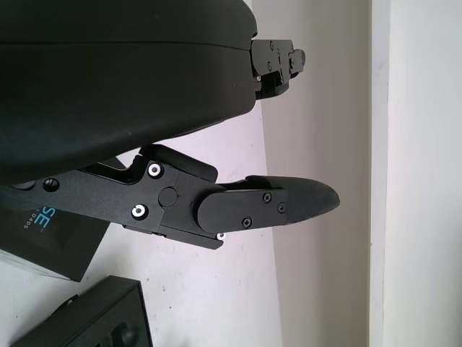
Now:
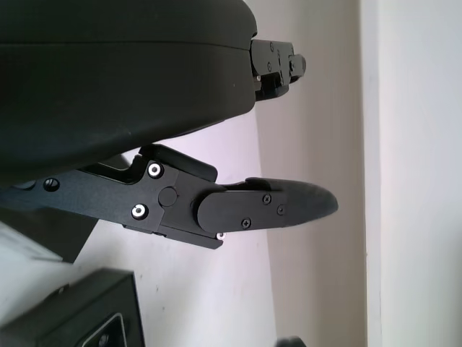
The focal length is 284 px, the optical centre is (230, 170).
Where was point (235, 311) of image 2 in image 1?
[240, 303]
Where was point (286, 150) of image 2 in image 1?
[291, 142]
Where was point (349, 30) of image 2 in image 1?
[357, 17]
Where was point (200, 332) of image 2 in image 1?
[206, 327]
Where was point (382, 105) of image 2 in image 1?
[390, 97]
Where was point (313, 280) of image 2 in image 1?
[316, 270]
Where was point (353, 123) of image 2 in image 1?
[359, 115]
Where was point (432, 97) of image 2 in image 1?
[442, 88]
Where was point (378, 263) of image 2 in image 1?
[381, 254]
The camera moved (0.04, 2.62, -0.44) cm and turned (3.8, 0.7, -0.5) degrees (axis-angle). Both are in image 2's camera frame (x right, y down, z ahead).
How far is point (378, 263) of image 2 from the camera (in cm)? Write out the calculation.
Same point in image 1: (381, 254)
Lens distortion: small
Without the rotation = (381, 254) rotated by (-3.8, -0.7, 0.5) degrees = (379, 276)
Shift in y = 276 - 263 = 13 px
Pixels from centre = 276 - 170 = 106 px
Depth = (focal length * move down - pixels from centre * move ahead) / shift = (284 * 2.62 - 106 * (-0.44)) / 13 = (744.08 - (-46.64)) / 13 = 790.72 / 13 = 60.8 cm
